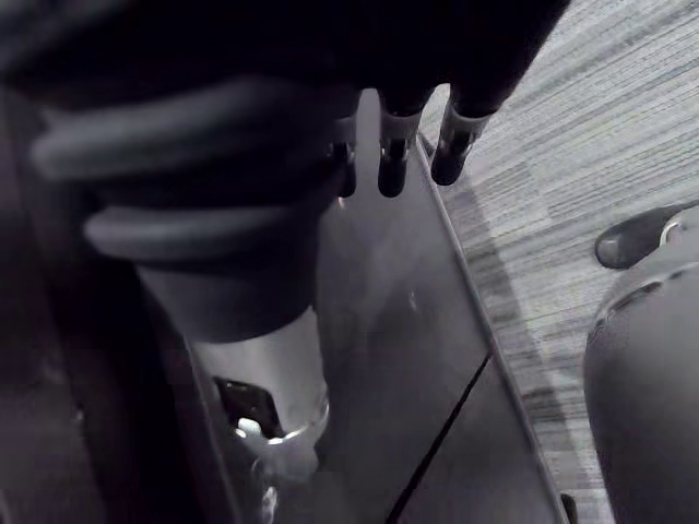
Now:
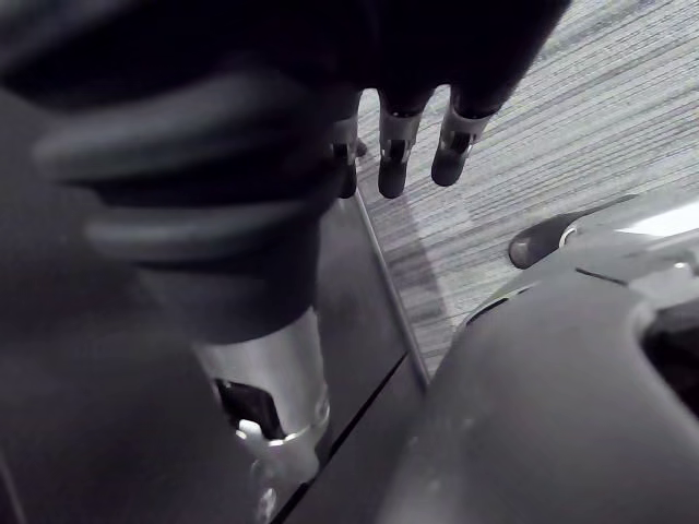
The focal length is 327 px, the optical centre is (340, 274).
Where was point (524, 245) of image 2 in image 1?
[614, 242]
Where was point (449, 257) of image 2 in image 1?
[525, 257]
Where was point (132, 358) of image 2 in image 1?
hidden
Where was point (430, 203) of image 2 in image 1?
[503, 201]
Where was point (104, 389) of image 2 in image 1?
hidden
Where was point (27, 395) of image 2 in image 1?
hidden
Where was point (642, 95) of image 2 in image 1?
out of view
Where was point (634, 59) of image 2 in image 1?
out of view
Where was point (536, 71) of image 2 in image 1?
[622, 57]
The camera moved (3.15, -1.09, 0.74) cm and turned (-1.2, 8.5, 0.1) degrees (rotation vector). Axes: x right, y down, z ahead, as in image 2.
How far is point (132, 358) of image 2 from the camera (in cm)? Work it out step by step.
Same point in image 1: hidden, so can't triangulate
Estimated depth: about 12.9 cm
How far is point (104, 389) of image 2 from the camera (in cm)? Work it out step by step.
Same point in image 1: hidden, so can't triangulate
Estimated depth: about 11.6 cm
